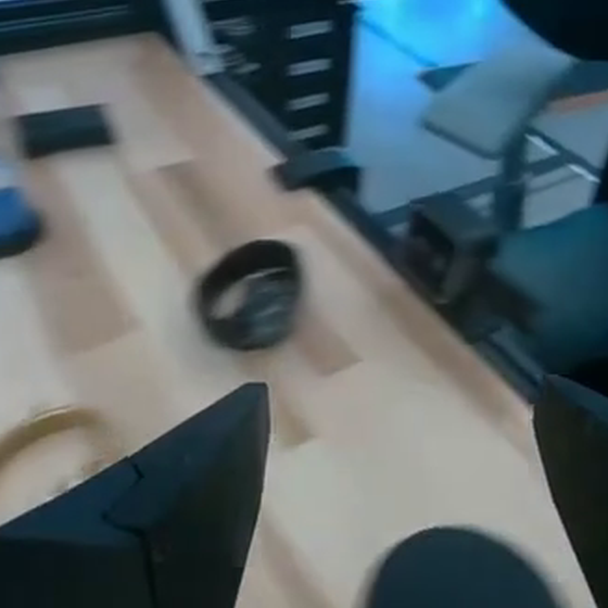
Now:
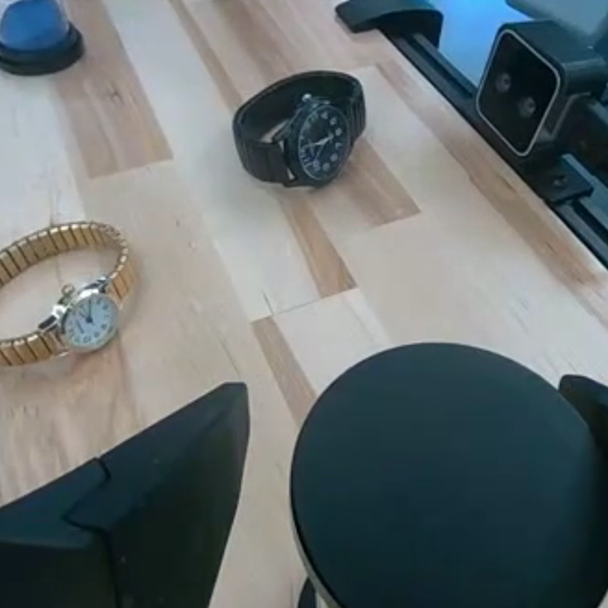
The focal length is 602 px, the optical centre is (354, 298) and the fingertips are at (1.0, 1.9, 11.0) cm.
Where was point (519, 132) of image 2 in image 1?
[437, 285]
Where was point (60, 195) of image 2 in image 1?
[40, 375]
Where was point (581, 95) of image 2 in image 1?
[477, 259]
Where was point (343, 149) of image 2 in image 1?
[290, 311]
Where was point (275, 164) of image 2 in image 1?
[232, 333]
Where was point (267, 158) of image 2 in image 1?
[226, 329]
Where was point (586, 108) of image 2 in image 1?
[483, 269]
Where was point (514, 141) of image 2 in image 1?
[434, 290]
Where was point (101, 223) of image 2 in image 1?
[82, 404]
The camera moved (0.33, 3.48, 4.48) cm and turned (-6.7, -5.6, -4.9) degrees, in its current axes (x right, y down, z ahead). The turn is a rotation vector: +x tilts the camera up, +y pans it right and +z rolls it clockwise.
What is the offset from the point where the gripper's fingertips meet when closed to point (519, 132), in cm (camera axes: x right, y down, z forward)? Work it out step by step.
Match in image 1: (437, 285)
Lens distortion: small
With the camera's turn undone = (437, 285) rotated by (6.7, 5.6, 4.9) degrees = (503, 223)
Parallax in y = 223 − 132 = 91 px
Pixels from centre = 223 − 298 = -75 px
Depth = (focal length × move down − pixels from centre × move ahead) ÷ parallax = (602 × 3.48 − (-75) × 4.48) ÷ 91 = (2094.96 − (-336)) ÷ 91 = 2430.96 ÷ 91 = 26.7 cm
Right of the camera = (x − centre x) × depth ÷ focal length = (519 − 354) × 26.7 ÷ 602 = 7.3 cm
Down from the camera = (y − centre y) × depth ÷ focal length = (132 − 298) × 26.7 ÷ 602 = -7.4 cm
Offset = (right, down, depth) − fingertips = (7.3, -7.4, 26.7) − (1.0, 1.9, 11.0) = (6.3, -9.3, 15.7) cm
Would the fingertips close on that exact spot? no
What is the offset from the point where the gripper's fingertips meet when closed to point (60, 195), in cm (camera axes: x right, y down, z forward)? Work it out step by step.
Match in image 1: (40, 375)
Lens distortion: small
With the camera's turn undone = (40, 375) rotated by (6.7, 5.6, 4.9) degrees = (111, 279)
Parallax in y = 279 − 195 = 84 px
Pixels from centre = 279 − 298 = -19 px
Depth = (focal length × move down − pixels from centre × move ahead) ÷ parallax = (602 × 3.48 − (-19) × 4.48) ÷ 84 = (2094.96 − (-85.12)) ÷ 84 = 2180.08 ÷ 84 = 26.0 cm
Right of the camera = (x − centre x) × depth ÷ focal length = (60 − 354) × 26.0 ÷ 602 = -12.7 cm
Down from the camera = (y − centre y) × depth ÷ focal length = (195 − 298) × 26.0 ÷ 602 = -4.4 cm
Offset = (right, down, depth) − fingertips = (-12.7, -4.4, 26.0) − (1.0, 1.9, 11.0) = (-13.7, -6.3, 15.0) cm
Would the fingertips close on that exact spot? no
